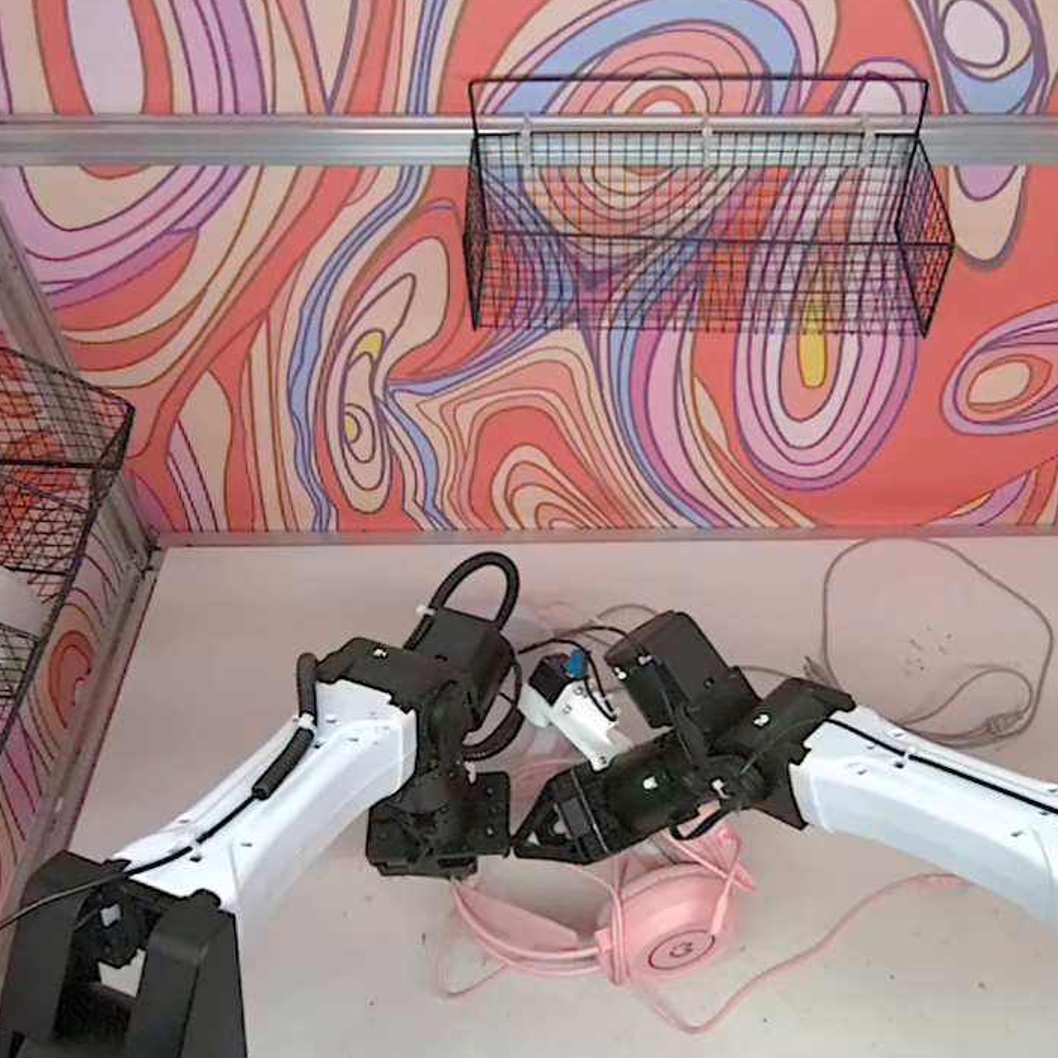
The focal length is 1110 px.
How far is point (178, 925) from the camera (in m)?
0.457
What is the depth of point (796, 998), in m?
0.900
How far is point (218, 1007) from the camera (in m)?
0.472
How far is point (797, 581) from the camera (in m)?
1.211
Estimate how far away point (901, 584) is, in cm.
120.2
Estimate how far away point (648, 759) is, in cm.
75.1
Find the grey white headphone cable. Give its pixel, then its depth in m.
(1049, 655), 1.141 m
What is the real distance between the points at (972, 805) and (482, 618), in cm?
34.0
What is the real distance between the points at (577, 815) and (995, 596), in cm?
65.2
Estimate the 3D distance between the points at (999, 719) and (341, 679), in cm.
68.9
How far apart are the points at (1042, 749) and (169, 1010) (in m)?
0.854
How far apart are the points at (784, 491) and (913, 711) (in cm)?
30.5
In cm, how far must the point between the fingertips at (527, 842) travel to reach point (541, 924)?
6.6
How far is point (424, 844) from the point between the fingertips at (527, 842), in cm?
9.5
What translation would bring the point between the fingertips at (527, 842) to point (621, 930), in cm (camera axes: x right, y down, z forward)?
7.1, 5.1, -5.7
